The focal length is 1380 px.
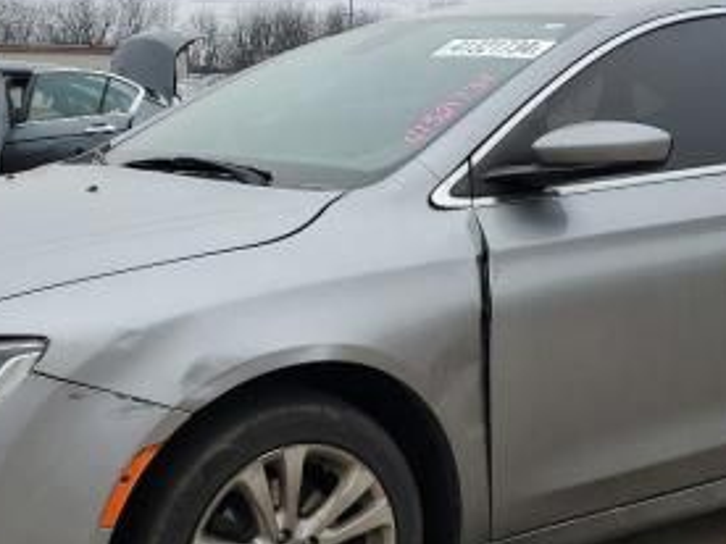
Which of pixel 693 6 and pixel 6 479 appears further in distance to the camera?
pixel 693 6

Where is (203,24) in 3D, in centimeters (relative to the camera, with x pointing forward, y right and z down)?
(7076, -801, -1241)

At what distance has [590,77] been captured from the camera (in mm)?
3398

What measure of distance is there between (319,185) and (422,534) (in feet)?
2.69

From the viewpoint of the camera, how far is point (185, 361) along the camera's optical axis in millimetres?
2603

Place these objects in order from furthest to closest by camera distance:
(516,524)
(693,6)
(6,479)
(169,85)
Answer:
(169,85) → (693,6) → (516,524) → (6,479)

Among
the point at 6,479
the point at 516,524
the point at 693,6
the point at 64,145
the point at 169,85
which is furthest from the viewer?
the point at 169,85

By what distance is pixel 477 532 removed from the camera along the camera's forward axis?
3086mm

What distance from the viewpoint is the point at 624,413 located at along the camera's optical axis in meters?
3.29

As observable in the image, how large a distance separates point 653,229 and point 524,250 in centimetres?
40

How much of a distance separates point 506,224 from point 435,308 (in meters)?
0.30

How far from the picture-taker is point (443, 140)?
3.17 metres

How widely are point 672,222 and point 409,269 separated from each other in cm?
79

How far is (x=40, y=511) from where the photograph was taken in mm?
2489

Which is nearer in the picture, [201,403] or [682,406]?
[201,403]

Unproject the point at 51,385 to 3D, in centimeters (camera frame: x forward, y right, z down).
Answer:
(249, -56, 20)

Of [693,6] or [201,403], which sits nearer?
[201,403]

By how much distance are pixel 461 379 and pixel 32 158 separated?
722 centimetres

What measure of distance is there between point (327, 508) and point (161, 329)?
537 mm

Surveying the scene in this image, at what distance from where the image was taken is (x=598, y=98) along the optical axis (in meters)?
3.41

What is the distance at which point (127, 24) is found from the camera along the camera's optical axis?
76787 millimetres

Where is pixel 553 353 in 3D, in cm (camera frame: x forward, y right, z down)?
(314, 44, 19)

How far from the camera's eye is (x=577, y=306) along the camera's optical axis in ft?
10.4
